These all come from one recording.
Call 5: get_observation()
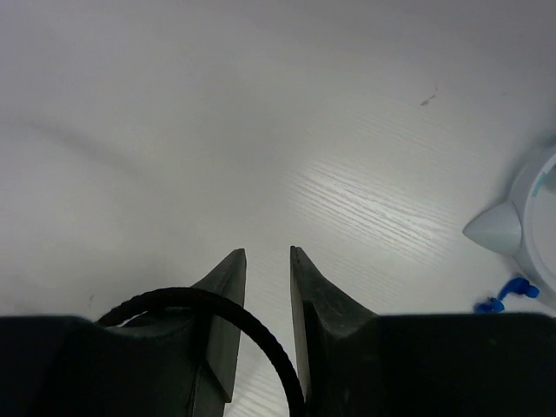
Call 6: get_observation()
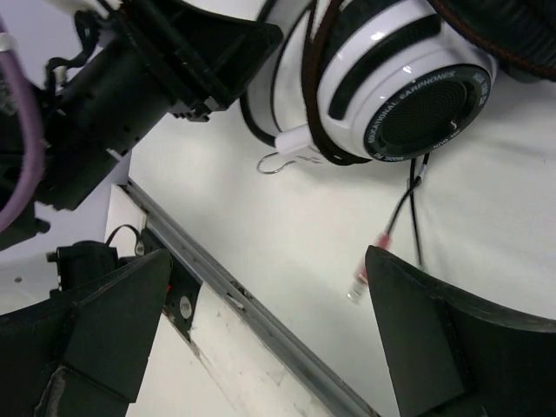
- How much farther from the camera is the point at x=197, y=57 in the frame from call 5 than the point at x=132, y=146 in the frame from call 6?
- 0.113 m
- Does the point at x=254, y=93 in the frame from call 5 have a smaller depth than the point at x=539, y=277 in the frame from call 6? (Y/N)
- N
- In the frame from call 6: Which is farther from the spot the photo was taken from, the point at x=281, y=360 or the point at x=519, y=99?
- the point at x=281, y=360
